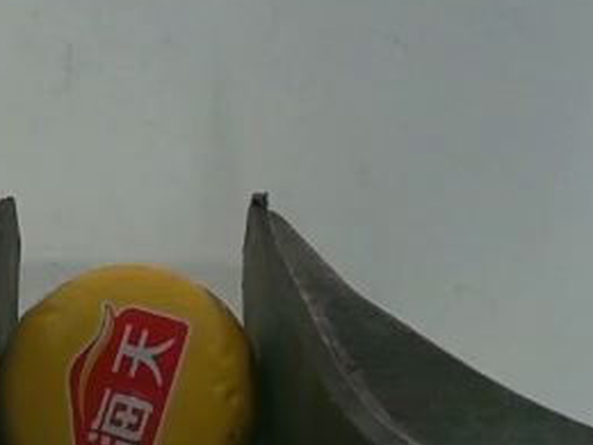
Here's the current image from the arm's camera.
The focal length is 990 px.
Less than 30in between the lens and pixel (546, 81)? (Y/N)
Y
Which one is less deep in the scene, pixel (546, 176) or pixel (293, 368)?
pixel (293, 368)
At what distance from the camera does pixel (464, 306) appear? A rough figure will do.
roughly 15in
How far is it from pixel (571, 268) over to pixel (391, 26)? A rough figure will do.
roughly 5in
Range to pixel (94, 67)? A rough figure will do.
roughly 16in
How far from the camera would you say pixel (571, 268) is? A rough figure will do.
roughly 15in
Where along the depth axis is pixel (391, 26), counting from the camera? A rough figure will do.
roughly 17in
